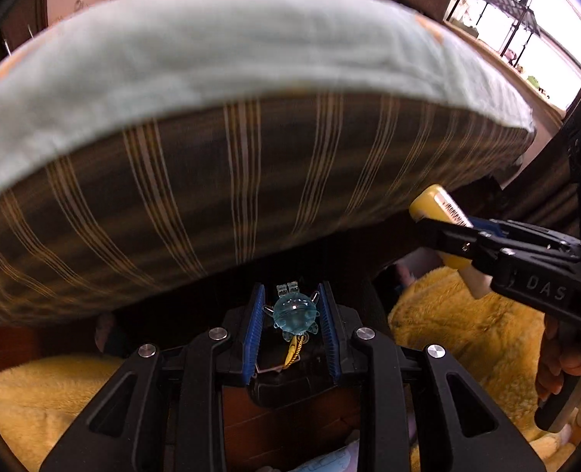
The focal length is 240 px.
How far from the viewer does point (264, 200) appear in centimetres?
12.2

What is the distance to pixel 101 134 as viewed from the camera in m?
0.06

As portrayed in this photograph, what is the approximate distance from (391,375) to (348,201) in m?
0.12

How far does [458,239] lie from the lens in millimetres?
105

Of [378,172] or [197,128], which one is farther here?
[378,172]

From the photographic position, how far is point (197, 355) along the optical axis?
0.07 m

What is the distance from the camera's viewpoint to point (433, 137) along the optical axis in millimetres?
140

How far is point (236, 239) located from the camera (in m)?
0.14

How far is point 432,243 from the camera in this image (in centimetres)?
12.3

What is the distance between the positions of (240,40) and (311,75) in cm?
3.2

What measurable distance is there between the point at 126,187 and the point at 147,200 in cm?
1.2

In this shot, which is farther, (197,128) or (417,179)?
(417,179)

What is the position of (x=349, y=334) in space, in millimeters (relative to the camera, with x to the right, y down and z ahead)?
(22, 36, 80)

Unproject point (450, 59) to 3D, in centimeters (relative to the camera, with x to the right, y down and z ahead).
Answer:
(12.2, -13.4, 11.0)

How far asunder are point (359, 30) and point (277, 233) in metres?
0.13

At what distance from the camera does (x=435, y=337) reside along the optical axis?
30.2 centimetres

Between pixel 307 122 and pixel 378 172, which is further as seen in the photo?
pixel 378 172
